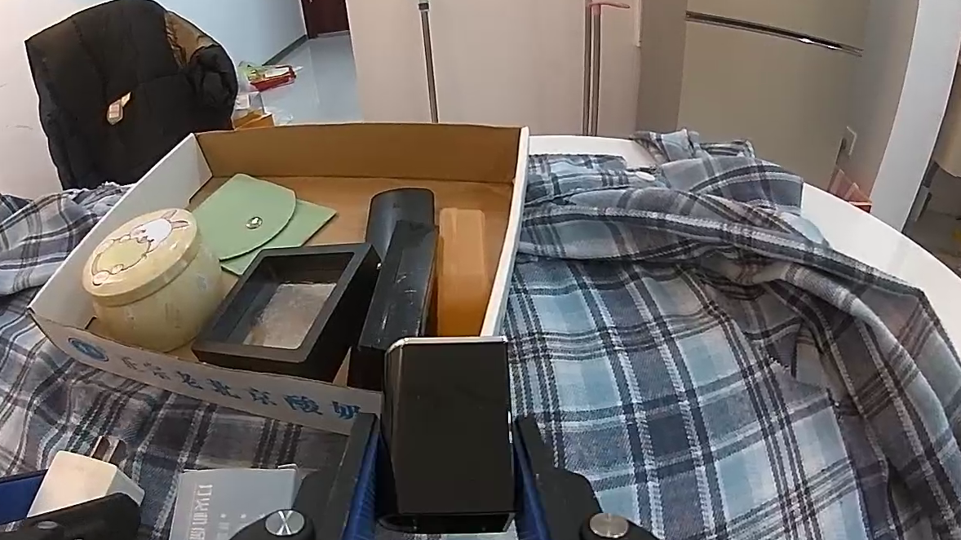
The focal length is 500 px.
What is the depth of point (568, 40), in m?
1.392
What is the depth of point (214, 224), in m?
0.292
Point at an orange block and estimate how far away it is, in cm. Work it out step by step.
Location: (461, 267)
Opposite edges: (438, 271), (491, 272)
Apparent span = sqrt((491 - 438)^2 + (272 - 271)^2) = 53 px
Actual span: about 2.1 cm
Depth = focal length * actual span / apparent span = 500 * 2.1 / 53 = 19.8 cm
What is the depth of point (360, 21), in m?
1.445
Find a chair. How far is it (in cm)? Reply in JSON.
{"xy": [132, 83], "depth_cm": 113.2}
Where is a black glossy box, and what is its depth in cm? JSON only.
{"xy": [449, 434], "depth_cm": 10.3}
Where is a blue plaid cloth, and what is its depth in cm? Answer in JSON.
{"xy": [726, 393], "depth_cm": 18.7}
